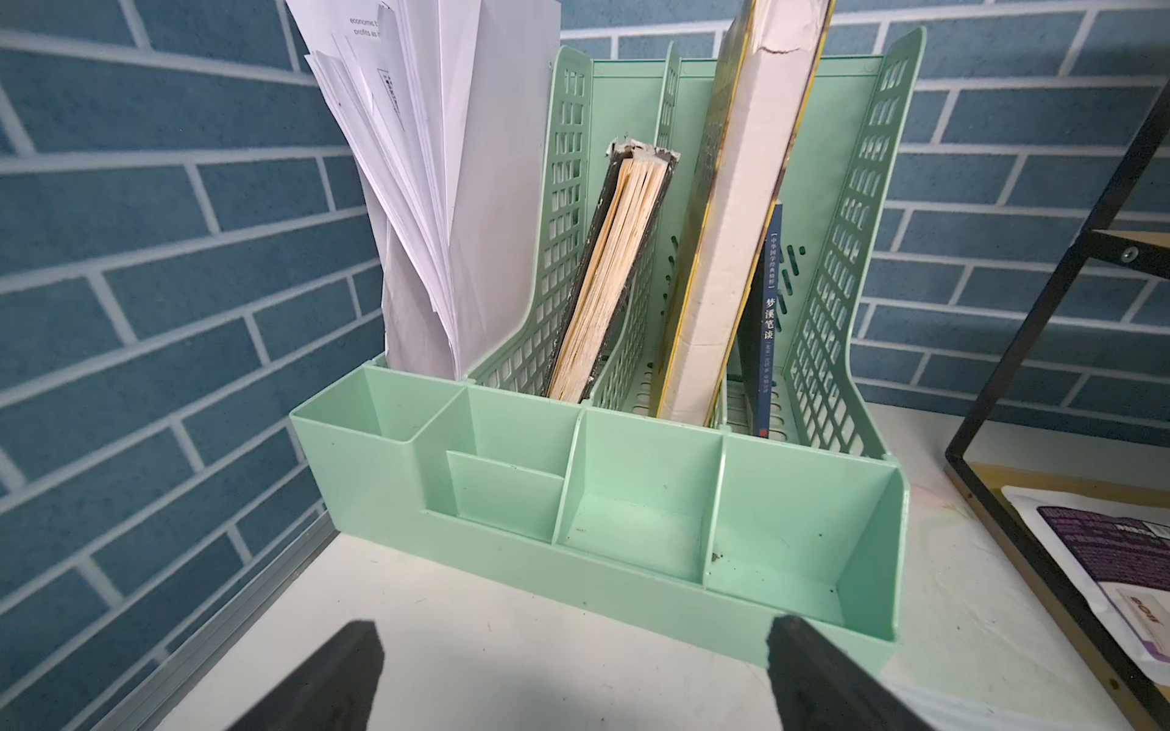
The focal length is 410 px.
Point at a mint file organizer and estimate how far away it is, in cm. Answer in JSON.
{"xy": [692, 531], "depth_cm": 24.7}
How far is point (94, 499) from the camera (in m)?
0.226
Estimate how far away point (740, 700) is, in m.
0.197
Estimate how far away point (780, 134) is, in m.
0.212
